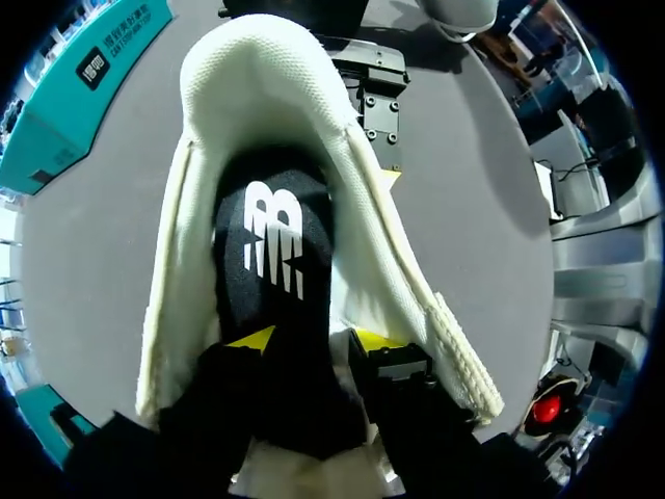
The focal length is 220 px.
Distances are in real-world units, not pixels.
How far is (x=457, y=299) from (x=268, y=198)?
0.164 metres

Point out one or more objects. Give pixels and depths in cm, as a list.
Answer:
- black insole [272,244]: 11.4 cm

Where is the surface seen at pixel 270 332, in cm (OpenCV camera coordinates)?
(-2.6, 4.2, 10.1)

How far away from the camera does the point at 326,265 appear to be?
4.69 inches

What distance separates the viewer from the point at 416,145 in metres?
0.168

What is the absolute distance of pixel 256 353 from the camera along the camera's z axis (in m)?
0.072

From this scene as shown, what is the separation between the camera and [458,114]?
18.0 cm

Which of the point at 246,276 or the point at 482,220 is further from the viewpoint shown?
the point at 482,220

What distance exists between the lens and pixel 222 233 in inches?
4.28

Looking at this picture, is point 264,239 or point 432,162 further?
point 432,162

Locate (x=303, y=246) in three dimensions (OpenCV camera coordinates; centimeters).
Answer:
(-1.1, 0.0, 11.7)

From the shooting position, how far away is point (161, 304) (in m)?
0.058

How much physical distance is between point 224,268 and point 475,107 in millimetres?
319

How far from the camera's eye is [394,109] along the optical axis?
0.099m

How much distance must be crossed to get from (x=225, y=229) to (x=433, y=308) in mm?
105

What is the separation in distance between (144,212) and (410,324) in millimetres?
206

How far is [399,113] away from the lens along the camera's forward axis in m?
0.171

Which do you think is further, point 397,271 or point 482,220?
point 482,220
